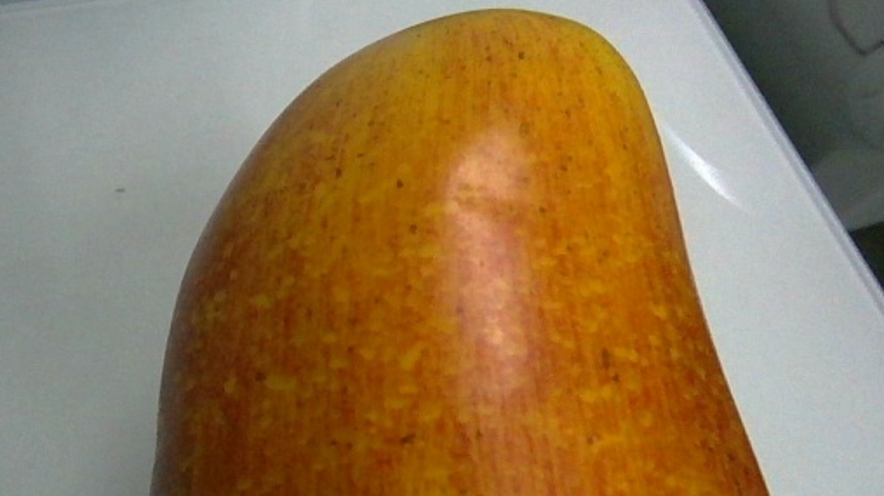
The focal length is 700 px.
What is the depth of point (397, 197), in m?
0.06
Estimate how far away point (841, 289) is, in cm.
19.0
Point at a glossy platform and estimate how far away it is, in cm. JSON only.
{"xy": [2, 221], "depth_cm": 17.3}
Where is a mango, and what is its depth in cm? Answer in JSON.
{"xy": [488, 397], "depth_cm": 5.5}
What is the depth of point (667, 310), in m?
0.06
